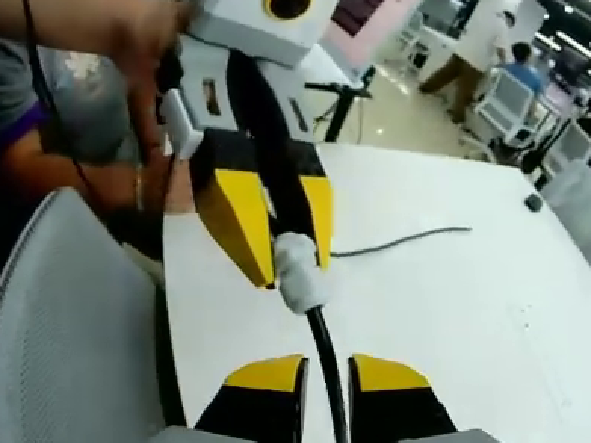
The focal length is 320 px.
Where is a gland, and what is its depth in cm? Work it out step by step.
Position in the image: (297, 274)
Edge pixels: (287, 233), (309, 311)
Size in the image = √((309 − 287)² + (311 − 233)²) = 81 px
Physical size ≈ 3.3 cm
Depth = focal length × physical size / size in the image = 320 × 3.3 / 81 = 13.0 cm
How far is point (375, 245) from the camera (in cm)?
52.3
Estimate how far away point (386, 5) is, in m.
0.544
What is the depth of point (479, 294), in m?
0.525
